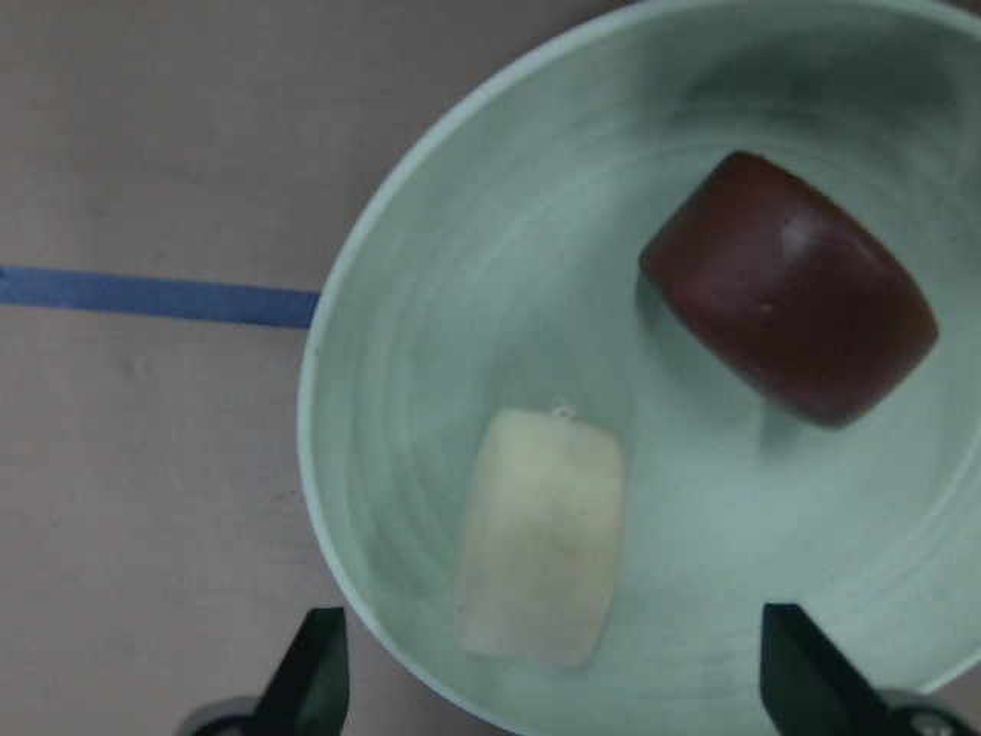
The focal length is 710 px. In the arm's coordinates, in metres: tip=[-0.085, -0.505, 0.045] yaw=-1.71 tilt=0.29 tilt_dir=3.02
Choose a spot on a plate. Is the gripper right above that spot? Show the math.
Plate: at (485, 290)
Going straight down, the gripper lands at: (549, 625)
Gap right in the image ≈ -0.014 m
Gap up in the image ≈ 0.068 m
Image right, in the arm's axes = (cos(yaw), sin(yaw)) = (cos(-1.71), sin(-1.71)) = (-0.139, -0.990)
Image up, in the arm's axes = (-sin(yaw), cos(yaw)) = (0.990, -0.139)
Move = gap right × image right + gap up × image up = -0.014 × (-0.139, -0.990) + 0.068 × (0.990, -0.139) = (0.069, 0.004) m
New position = tip + move = (-0.085, -0.505) + (0.069, 0.004) = (-0.016, -0.501) m
Distance to move = √(0.069² + 0.004²) = 0.069 m
Lined up (within 0.02 m)? 0.069 ≥ 0.02, so no
